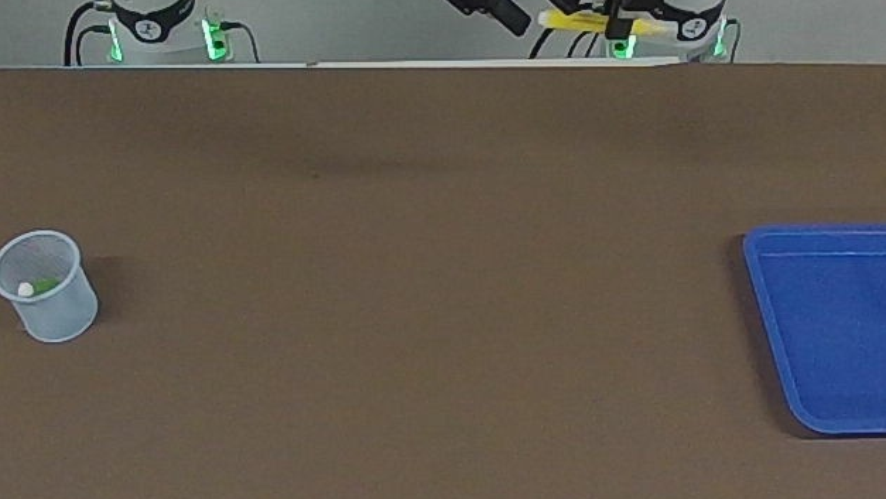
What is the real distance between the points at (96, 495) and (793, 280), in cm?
81.8
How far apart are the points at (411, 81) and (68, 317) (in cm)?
55.4
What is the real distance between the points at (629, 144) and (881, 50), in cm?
131.0
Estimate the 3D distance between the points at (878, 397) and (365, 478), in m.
0.57
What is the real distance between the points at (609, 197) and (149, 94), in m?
0.65
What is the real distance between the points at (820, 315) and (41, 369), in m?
0.89
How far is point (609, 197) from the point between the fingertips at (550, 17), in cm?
39.6
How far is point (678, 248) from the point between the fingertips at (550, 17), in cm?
42.3
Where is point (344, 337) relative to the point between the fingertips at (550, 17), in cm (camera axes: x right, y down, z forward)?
-20.5, 31.0, 22.5
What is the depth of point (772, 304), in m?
1.01
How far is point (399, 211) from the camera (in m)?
1.10
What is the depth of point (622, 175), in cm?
113.7
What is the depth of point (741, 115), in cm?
119.8
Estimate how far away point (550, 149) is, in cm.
116.4
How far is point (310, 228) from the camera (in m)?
1.08
